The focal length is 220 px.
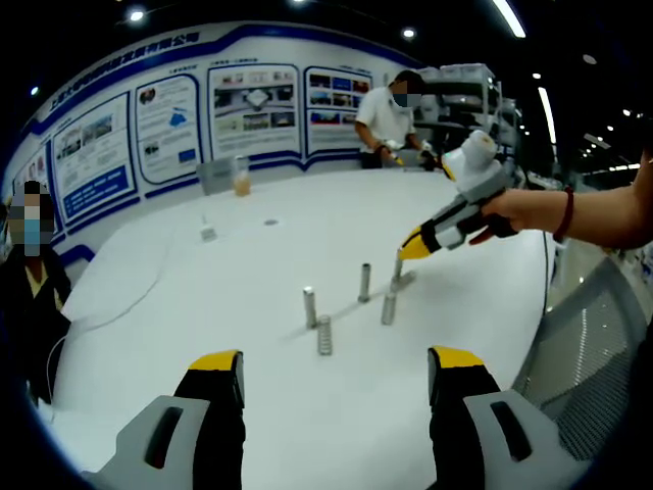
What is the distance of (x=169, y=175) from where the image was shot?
61.82 inches

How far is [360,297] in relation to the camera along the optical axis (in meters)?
0.295

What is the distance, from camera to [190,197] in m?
1.799

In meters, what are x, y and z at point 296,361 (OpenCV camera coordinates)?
(-0.039, 0.123, 0.213)

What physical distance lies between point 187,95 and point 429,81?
2635 millimetres

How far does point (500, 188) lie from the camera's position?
0.191 metres

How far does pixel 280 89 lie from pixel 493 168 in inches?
91.11

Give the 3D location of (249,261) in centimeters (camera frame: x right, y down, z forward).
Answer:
(-15.8, 2.3, 39.6)

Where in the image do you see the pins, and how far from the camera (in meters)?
[309,307], 0.240 meters

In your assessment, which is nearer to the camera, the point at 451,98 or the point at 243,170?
the point at 243,170

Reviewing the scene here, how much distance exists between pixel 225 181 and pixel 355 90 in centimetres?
189.7

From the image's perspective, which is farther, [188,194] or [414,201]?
[188,194]

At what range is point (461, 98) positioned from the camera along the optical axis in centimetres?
246.0

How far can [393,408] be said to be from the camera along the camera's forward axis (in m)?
0.158

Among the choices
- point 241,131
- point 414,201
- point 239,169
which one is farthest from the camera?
point 241,131

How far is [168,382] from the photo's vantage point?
0.163m

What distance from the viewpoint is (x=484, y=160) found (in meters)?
0.182

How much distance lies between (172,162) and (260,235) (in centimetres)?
188.1
